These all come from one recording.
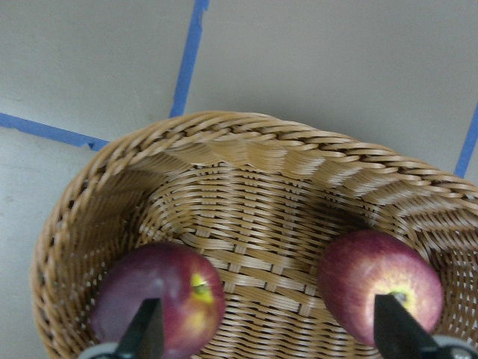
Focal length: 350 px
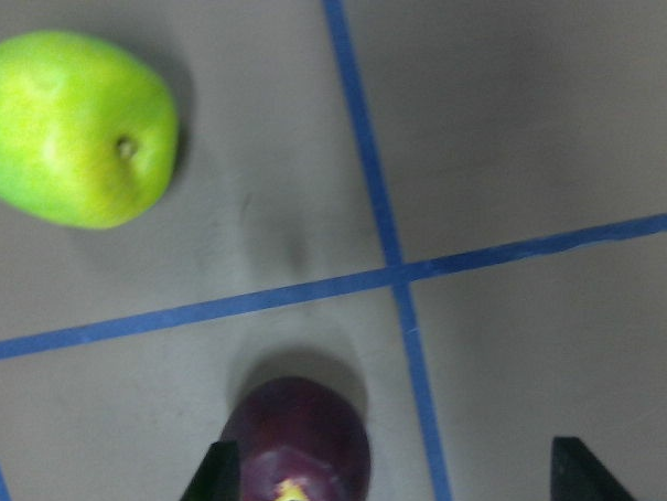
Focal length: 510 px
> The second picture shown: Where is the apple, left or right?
left
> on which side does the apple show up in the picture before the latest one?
right
